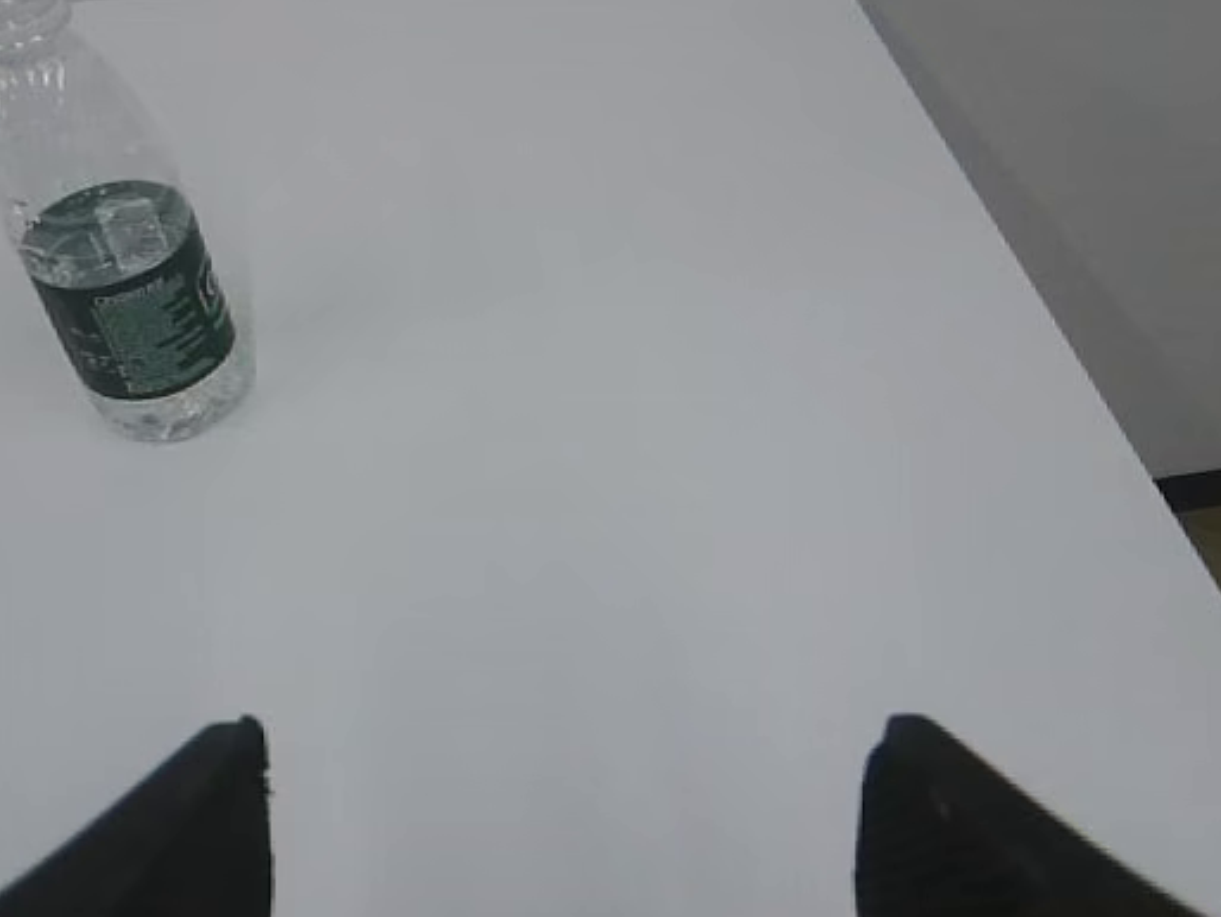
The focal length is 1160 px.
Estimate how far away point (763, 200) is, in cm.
52.3
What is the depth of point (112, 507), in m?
0.426
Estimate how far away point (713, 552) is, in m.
0.402
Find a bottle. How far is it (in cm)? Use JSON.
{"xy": [81, 186], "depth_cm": 36.9}
